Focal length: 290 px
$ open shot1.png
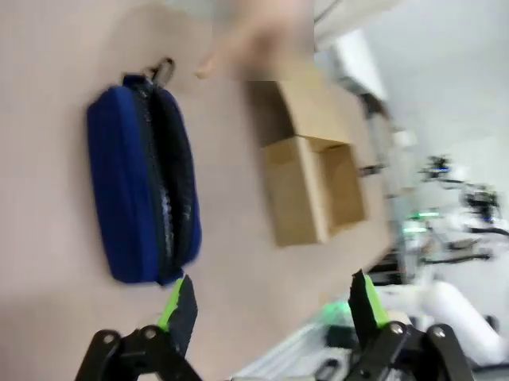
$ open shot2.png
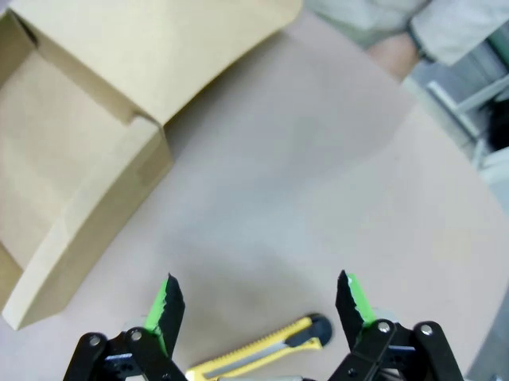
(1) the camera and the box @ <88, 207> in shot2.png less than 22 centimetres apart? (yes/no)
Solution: Yes
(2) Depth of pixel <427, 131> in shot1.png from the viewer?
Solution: 282.9 centimetres
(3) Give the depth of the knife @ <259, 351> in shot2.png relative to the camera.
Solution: 24.4 centimetres
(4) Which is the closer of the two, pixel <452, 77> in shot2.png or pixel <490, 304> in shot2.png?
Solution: Pixel <490, 304> in shot2.png
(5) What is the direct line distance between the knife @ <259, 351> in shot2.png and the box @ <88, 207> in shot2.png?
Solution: 19.2 centimetres
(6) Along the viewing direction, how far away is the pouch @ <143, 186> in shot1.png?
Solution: 24.0 centimetres
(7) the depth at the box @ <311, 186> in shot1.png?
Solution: 46.0 centimetres
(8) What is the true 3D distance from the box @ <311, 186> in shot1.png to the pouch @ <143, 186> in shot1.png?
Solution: 29.0 centimetres
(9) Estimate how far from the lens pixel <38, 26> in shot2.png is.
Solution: 17.2 centimetres
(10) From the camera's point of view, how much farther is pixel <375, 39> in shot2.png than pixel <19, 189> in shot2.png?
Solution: 13.7 centimetres
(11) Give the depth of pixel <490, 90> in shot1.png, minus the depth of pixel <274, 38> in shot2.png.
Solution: 194.2 centimetres
